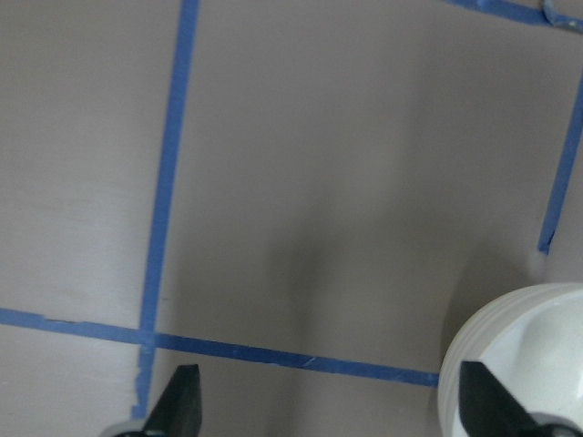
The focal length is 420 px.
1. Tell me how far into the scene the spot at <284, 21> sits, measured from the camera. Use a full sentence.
The range from the camera to the spot at <284, 21> is 251 millimetres.
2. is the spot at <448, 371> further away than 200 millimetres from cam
yes
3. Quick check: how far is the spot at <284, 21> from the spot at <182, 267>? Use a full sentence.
The 3D distance between the spot at <284, 21> and the spot at <182, 267> comes to 163 millimetres.
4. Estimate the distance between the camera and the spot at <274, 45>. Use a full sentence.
The depth at the spot at <274, 45> is 253 millimetres.
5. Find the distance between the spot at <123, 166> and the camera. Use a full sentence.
The spot at <123, 166> lies at roughly 257 millimetres from the camera.
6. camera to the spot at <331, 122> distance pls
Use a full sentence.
The depth at the spot at <331, 122> is 262 millimetres.
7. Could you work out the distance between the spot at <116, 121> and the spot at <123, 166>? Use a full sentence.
The distance of the spot at <116, 121> from the spot at <123, 166> is about 27 millimetres.
